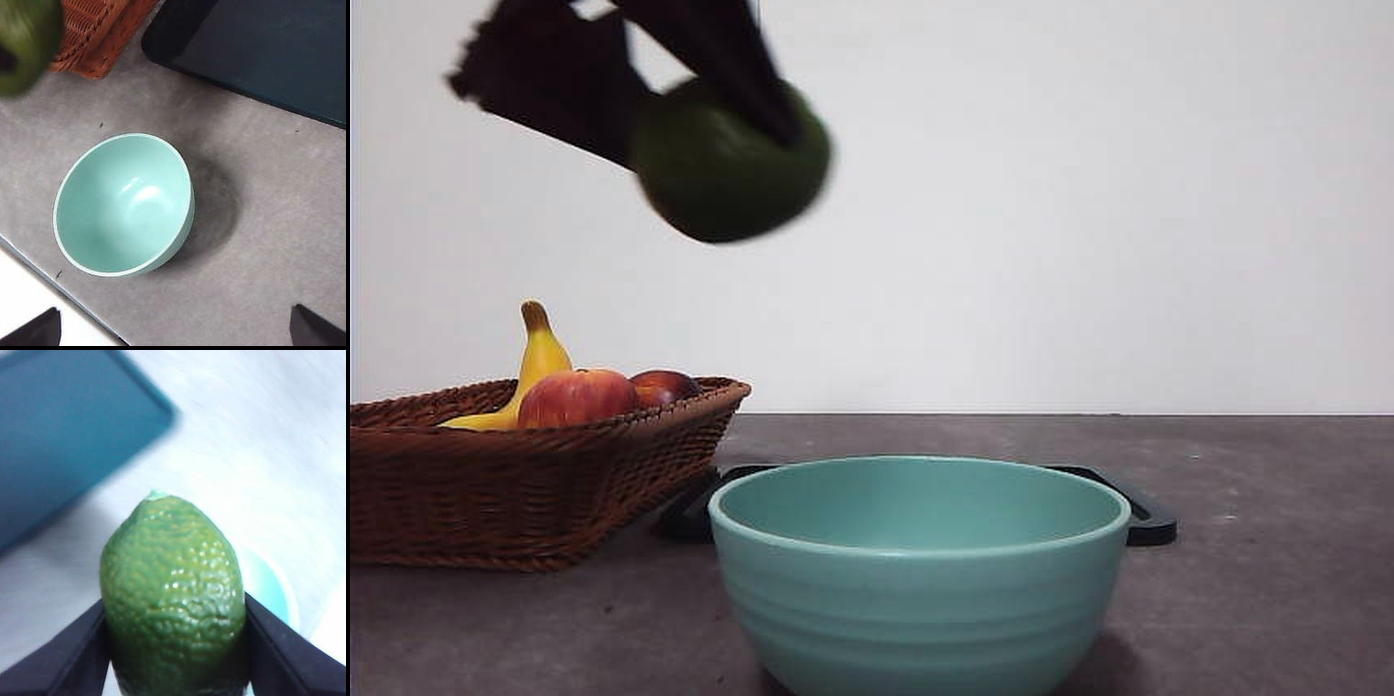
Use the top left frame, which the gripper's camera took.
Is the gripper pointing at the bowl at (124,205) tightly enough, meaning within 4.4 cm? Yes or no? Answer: no
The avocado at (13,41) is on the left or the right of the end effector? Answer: left
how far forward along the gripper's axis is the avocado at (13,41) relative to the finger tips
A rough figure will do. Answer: 9 cm
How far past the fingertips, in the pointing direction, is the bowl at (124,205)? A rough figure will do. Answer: 26 cm
